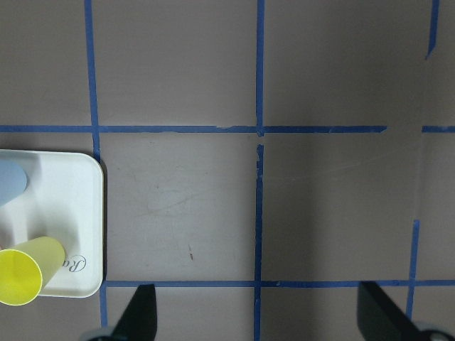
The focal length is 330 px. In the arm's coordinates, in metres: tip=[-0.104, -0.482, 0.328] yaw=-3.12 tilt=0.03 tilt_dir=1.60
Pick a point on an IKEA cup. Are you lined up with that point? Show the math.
IKEA cup: at (19, 277)
Going straight down, the gripper lands at: (237, 180)
Gap right in the picture ≈ -0.313 m
Gap up in the picture ≈ -0.129 m
Picture right, in the arm's axes = (cos(yaw), sin(yaw)) = (cos(-3.12), sin(-3.12)) = (-1.000, -0.022)
Picture up, in the arm's axes = (-sin(yaw), cos(yaw)) = (0.022, -1.000)
Move = gap right · picture right + gap up · picture up = -0.313 · (-1.000, -0.022) + (-0.129) · (0.022, -1.000) = (0.310, 0.136) m
Goal = tip + move = (-0.104, -0.482) + (0.310, 0.136) = (0.206, -0.346) m
Length of the move = √(0.310² + 0.136²) = 0.339 m
Lined up (within 0.02 m)? 0.339 ≥ 0.02, so no
